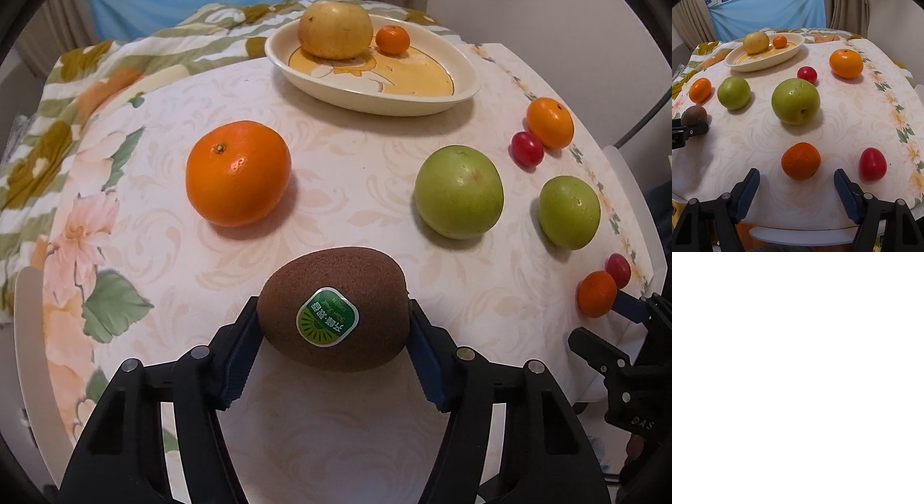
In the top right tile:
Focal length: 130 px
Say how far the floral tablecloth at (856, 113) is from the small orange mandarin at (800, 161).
approx. 0.108 m
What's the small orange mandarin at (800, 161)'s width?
approx. 0.031 m
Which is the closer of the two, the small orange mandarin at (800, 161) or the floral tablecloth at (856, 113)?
the small orange mandarin
